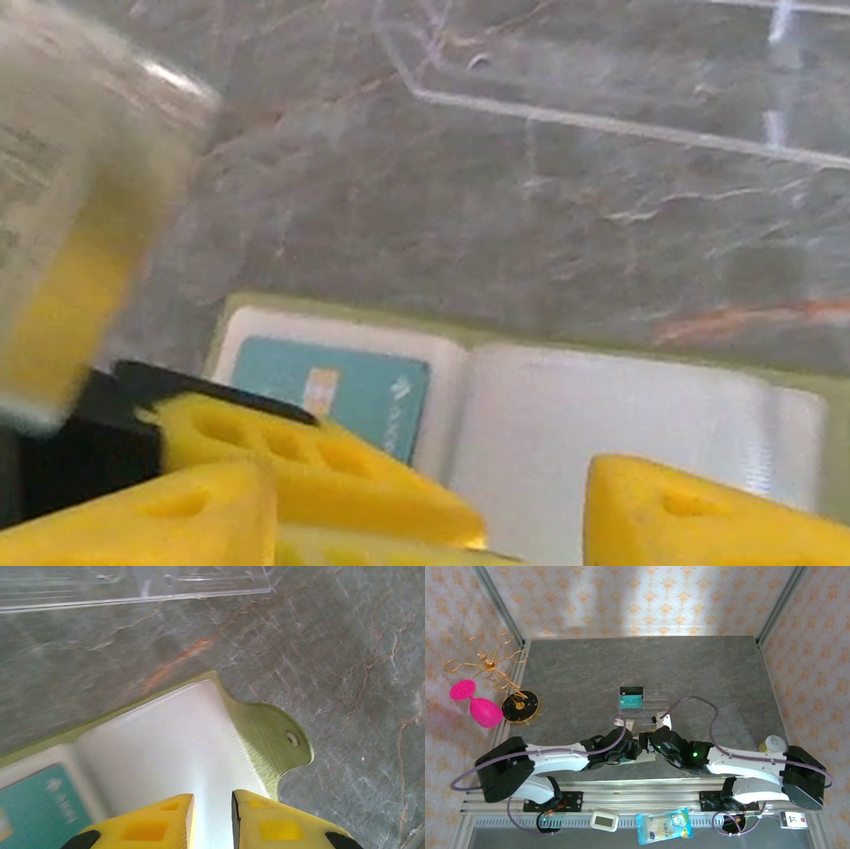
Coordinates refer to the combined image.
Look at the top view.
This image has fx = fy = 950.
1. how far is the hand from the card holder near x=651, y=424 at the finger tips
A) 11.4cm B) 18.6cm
A
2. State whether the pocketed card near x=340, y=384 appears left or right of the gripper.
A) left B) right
A
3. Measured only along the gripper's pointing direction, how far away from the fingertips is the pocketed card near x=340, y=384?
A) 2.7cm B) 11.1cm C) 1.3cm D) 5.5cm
B
